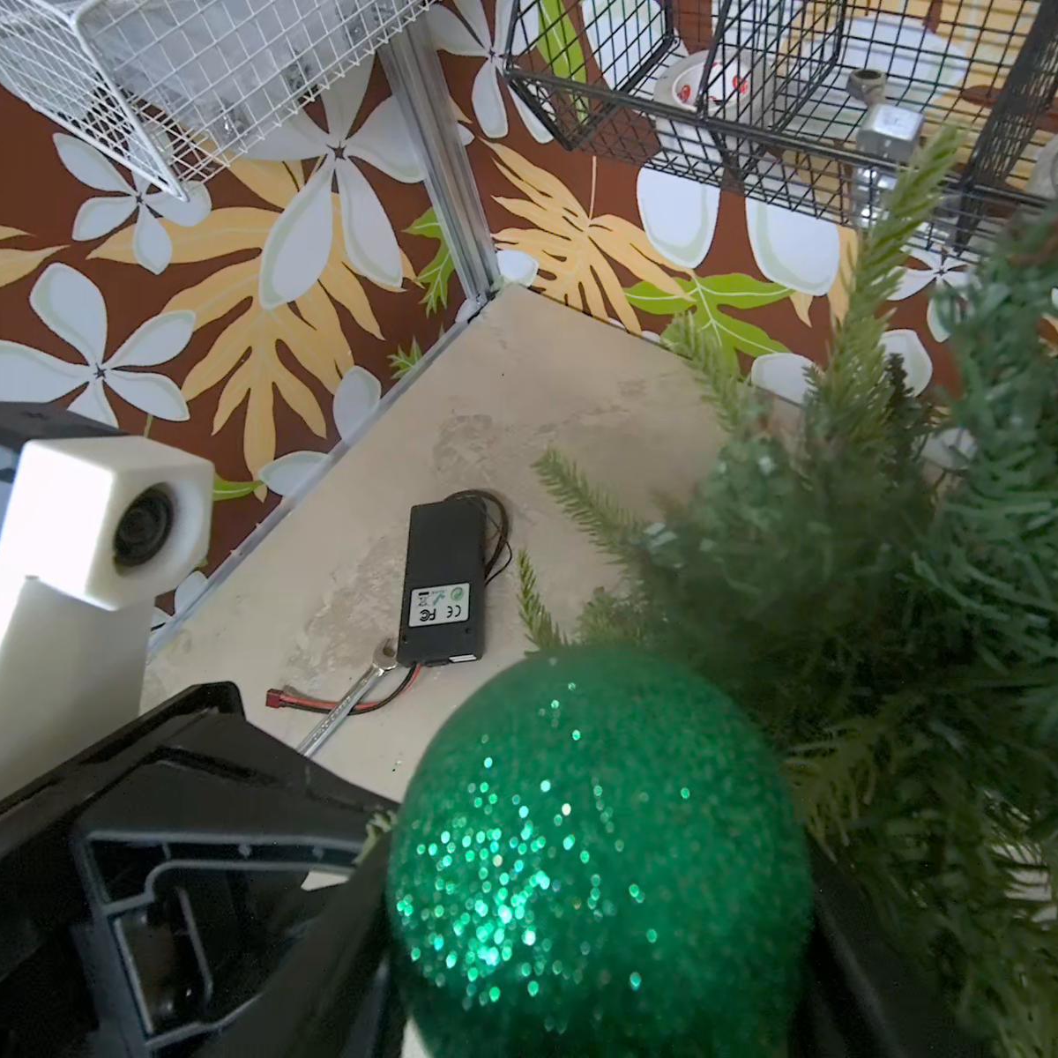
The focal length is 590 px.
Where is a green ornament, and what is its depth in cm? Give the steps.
Pixel: (595, 806)
Edge pixels: (391, 851), (806, 851)
Apparent span = 806 - 391 = 415 px
Physical span ~ 5.0 cm
Distance from the camera = focal length * physical span / apparent span = 590 * 5.0 / 415 = 7.1 cm
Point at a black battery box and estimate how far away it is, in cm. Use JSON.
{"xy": [445, 594], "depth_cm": 50.1}
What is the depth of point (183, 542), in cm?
14.6
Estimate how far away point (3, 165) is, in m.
0.37
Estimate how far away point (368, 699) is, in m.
0.49
